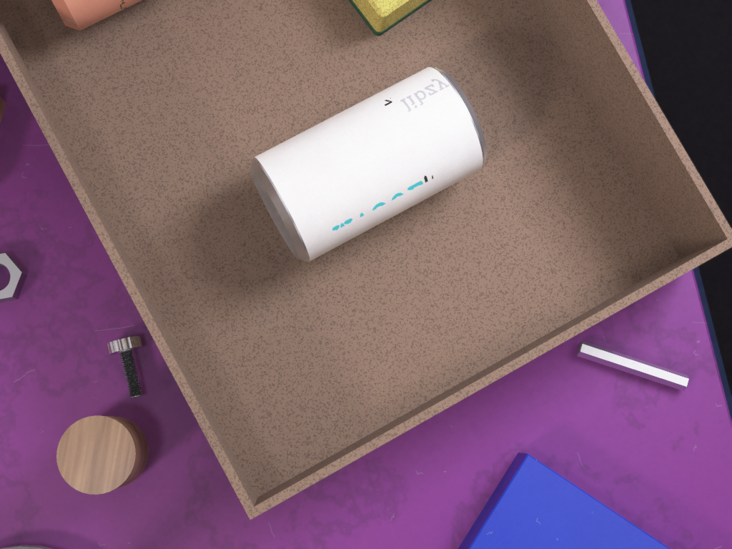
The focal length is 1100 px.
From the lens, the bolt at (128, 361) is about 63 centimeters away.
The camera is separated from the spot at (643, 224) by 67 centimeters.
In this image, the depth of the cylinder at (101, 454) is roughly 57 centimeters.
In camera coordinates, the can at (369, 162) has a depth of 59 centimeters.
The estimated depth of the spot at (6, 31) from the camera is 65 centimeters.
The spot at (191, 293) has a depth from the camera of 64 centimeters.
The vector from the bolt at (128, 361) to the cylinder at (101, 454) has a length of 7 centimeters.
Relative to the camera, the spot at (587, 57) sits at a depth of 65 centimeters.
